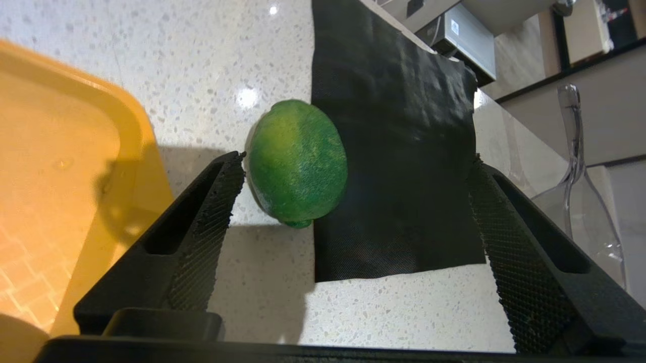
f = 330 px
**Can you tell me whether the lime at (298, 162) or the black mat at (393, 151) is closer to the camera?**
The lime

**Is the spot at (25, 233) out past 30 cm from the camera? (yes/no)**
No

